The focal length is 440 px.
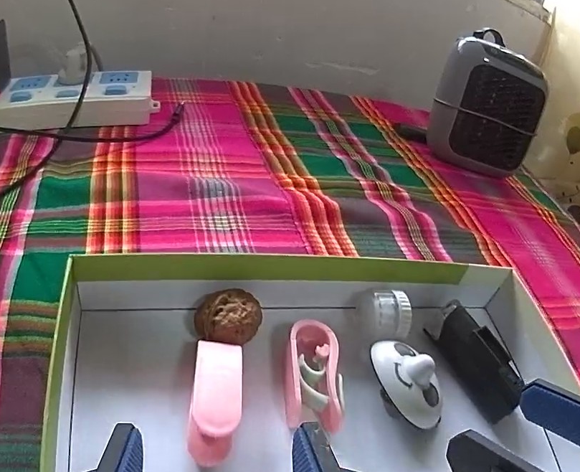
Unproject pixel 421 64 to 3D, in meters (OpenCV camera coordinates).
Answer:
(0.198, -0.256, 0.599)

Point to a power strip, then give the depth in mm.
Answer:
[68, 96], 319 mm

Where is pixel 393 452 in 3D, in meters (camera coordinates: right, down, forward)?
(0.047, 0.090, 0.170)

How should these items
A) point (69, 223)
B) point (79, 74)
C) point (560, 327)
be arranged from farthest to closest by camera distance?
point (79, 74), point (560, 327), point (69, 223)

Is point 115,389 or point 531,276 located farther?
point 531,276

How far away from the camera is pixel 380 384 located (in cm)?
17.9

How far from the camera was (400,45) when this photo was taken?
0.57 m

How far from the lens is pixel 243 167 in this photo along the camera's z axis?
32.1 cm

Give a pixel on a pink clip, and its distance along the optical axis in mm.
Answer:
[214,395], 145 mm

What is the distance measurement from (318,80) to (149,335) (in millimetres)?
483

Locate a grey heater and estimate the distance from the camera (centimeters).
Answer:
(486, 105), 38.3 centimeters

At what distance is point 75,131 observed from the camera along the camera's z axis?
32.0 cm

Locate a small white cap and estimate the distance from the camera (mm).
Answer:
(386, 309), 200 mm

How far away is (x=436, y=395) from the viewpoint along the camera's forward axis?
18.0cm

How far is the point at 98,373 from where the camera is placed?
164 millimetres

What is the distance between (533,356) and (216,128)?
0.29 m

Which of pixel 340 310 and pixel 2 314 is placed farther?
pixel 340 310

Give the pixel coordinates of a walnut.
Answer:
[228,316]

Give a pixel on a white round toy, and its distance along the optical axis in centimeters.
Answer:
(407, 384), 17.3 centimeters

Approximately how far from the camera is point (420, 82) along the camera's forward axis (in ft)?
2.02

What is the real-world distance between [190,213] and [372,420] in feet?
0.52

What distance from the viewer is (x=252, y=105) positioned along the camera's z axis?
1.387ft

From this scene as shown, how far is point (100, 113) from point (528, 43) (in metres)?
0.66
